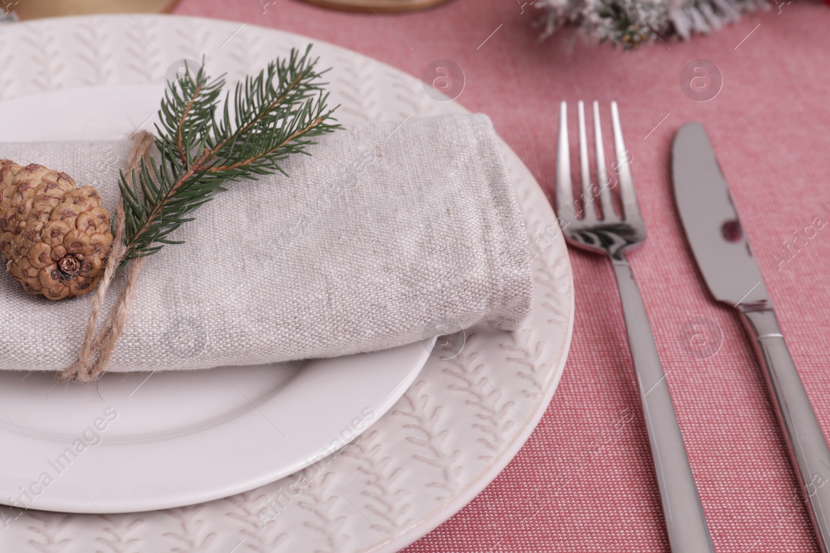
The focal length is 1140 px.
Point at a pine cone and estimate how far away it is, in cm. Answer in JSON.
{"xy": [46, 228], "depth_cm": 34.3}
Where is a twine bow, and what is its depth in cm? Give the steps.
Position in the image: (118, 316)
Edges: (89, 380), (145, 131)
Size in the image = sqrt((145 - 89)^2 + (380 - 131)^2) = 255 px
True size: about 7.7 cm
Depth = focal length * true size / size in the image = 1140 * 7.7 / 255 = 34.4 cm
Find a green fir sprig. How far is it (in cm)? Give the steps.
Position in the image: (220, 142)
Edges: (119, 266), (317, 64)
Size in the image = sqrt((317 - 119)^2 + (266 - 64)^2) = 283 px
True size: about 9.4 cm
Depth = focal length * true size / size in the image = 1140 * 9.4 / 283 = 37.9 cm
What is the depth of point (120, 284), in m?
0.356
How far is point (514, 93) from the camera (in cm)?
51.1
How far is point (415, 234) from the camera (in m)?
0.363
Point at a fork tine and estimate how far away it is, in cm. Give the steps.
Position in the image: (565, 173)
Edges: (562, 101), (565, 226)
Size in the image = sqrt((565 - 562)^2 + (226 - 101)^2) = 125 px
True size: about 4.8 cm
Depth = focal length * true size / size in the image = 1140 * 4.8 / 125 = 43.8 cm
